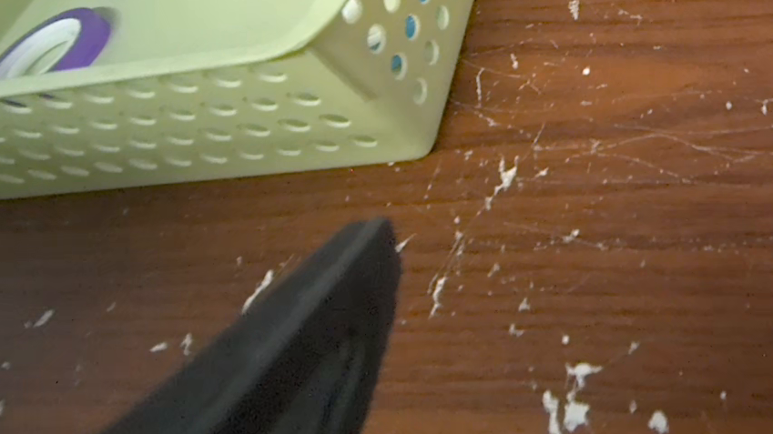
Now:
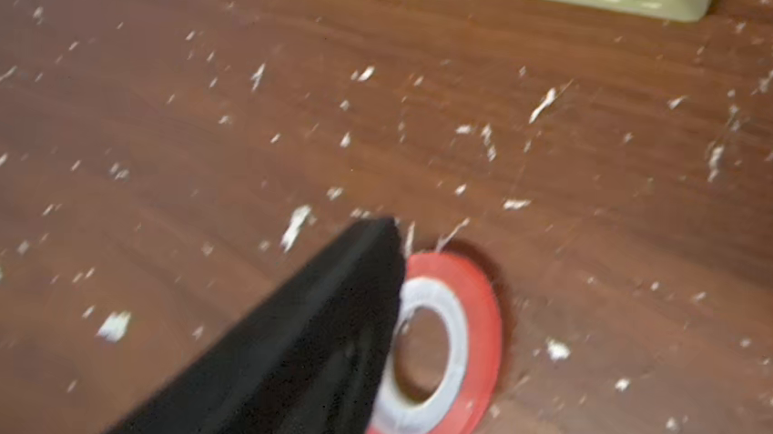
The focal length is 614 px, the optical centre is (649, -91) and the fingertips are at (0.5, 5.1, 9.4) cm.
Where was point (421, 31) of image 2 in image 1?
[123, 248]
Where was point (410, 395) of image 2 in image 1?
out of view
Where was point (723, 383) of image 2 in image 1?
out of view
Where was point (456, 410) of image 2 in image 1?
out of view
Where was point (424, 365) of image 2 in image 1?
out of view
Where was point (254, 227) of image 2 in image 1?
out of view
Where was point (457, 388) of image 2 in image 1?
out of view
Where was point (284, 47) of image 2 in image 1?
out of view
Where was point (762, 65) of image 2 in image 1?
[488, 184]
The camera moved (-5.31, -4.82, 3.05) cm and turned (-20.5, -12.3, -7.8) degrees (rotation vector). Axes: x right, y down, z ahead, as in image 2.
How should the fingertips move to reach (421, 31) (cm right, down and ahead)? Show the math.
Match in image 1: (123, 248)
Lens distortion: small, but non-square pixels can throw off triangulation
Depth by eye ≈ 26.5 cm
Right of the camera ≈ -9.9 cm
Down from the camera ≈ 4.9 cm
From the fingertips = (right, down, depth) − fingertips = (-9.9, 4.9, 26.5) − (0.5, 5.1, 9.4) = (-10.4, -0.2, 17.1) cm
Between the fingers? no
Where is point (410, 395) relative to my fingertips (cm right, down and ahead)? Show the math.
Match in image 1: out of view, so can't triangulate
Depth by eye ≈ 20.1 cm
Right of the camera ≈ -7.9 cm
Down from the camera ≈ 14.9 cm
From the fingertips = (right, down, depth) − fingertips = (-7.9, 14.9, 20.1) − (0.5, 5.1, 9.4) = (-8.4, 9.8, 10.7) cm
Between the fingers? no
